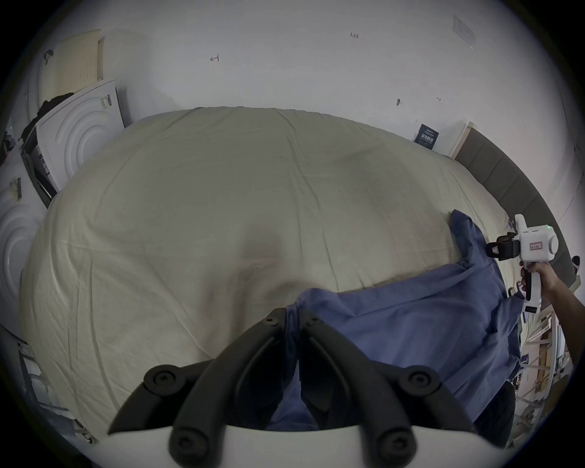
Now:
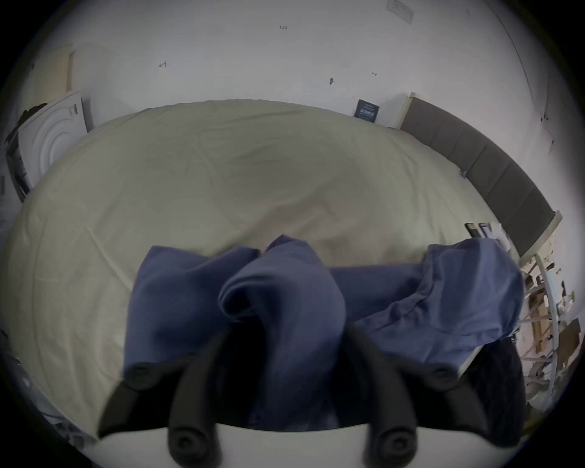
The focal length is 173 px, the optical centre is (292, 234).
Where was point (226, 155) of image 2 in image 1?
[357, 244]
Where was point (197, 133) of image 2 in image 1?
[304, 189]
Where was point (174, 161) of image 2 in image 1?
[301, 248]
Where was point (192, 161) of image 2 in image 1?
[324, 253]
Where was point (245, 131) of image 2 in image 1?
[354, 191]
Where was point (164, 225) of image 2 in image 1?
hidden
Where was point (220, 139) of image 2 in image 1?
[337, 208]
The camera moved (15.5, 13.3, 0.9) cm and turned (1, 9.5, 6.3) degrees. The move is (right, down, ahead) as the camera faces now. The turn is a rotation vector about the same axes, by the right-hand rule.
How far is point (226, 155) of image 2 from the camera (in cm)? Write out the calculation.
Match in image 1: (357, 244)
Lens distortion: too large to triangulate
Depth ≈ 23.8 cm
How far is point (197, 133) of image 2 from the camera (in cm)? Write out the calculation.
Match in image 1: (304, 189)
Lens distortion: too large to triangulate
Depth ≈ 27.6 cm
